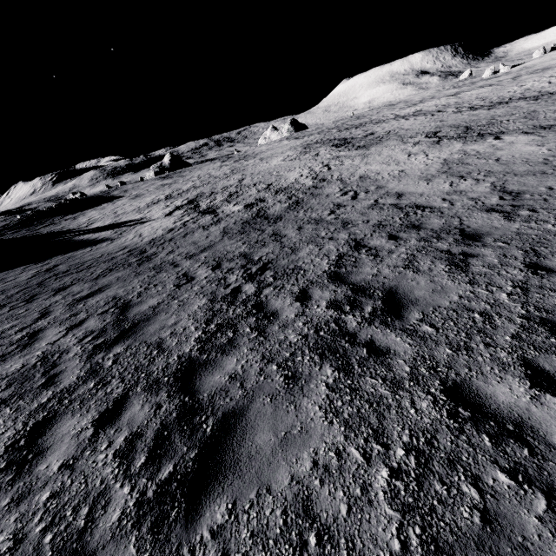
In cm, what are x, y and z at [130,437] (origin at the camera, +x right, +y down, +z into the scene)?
(-195, 211, 368)

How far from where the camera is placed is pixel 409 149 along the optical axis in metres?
21.6

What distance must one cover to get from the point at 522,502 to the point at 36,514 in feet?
15.6

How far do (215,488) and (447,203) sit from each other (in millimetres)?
11468

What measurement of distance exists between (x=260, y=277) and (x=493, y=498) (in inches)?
247

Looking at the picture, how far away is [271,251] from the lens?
977 cm

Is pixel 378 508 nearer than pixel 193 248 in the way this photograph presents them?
Yes

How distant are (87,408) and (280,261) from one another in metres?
5.90

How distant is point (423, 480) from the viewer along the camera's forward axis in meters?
2.65

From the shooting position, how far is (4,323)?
8.09 metres

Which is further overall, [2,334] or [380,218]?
[380,218]

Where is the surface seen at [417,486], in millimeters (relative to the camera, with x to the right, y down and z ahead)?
(1313, 1967, 2617)

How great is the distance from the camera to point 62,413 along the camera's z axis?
4297 mm

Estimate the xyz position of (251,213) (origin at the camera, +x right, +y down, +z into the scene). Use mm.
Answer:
(-1577, -3852, 16547)

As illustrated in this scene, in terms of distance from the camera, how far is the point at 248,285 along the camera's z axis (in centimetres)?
760

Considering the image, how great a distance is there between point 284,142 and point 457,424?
77.6 metres

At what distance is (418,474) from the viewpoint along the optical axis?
271 centimetres

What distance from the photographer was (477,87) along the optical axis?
56.4 meters

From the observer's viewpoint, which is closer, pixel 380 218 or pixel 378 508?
pixel 378 508

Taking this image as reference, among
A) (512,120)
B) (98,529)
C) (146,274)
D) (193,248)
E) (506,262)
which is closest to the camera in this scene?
(98,529)

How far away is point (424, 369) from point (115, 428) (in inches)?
172

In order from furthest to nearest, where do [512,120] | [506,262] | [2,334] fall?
[512,120], [2,334], [506,262]

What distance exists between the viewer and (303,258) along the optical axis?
28.1 ft
